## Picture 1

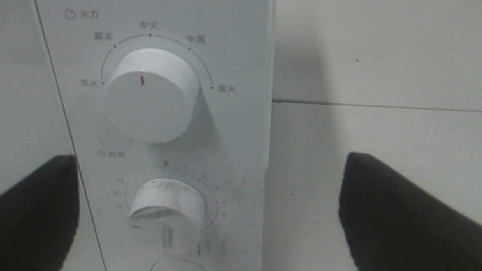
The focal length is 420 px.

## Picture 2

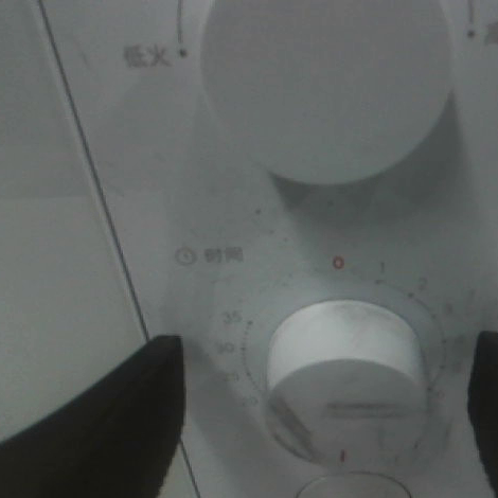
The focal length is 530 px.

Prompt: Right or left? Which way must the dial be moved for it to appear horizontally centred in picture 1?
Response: Right

